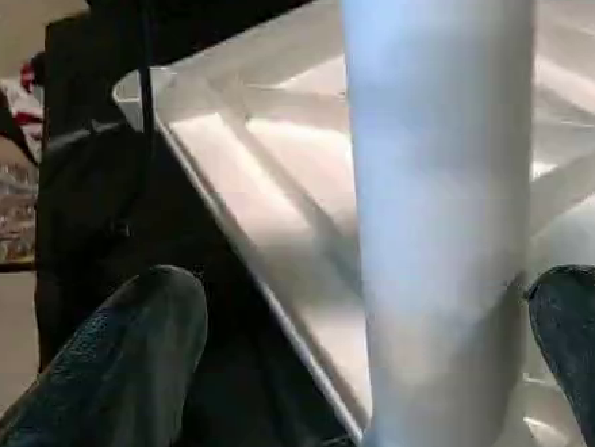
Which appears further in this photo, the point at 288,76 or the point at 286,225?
the point at 288,76

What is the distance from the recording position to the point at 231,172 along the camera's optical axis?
413 millimetres

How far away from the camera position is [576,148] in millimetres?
332

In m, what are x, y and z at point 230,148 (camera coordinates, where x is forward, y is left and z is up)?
(0.437, 0.054, 0.060)

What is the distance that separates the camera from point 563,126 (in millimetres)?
339

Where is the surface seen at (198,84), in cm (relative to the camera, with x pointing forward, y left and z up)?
(49.1, 8.9, 12.4)

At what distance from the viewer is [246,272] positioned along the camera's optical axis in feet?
1.163

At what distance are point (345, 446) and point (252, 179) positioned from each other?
21.2cm

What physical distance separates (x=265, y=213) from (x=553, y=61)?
283 millimetres

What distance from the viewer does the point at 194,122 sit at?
18.71 inches

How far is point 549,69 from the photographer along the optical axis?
440mm

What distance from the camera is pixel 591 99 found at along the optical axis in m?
0.401

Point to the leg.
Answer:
[444, 229]

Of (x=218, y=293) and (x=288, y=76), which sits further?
(x=288, y=76)

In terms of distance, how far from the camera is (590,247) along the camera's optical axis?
28.1 centimetres

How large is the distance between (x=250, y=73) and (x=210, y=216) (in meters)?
0.183

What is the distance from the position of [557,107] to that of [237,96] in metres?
0.266
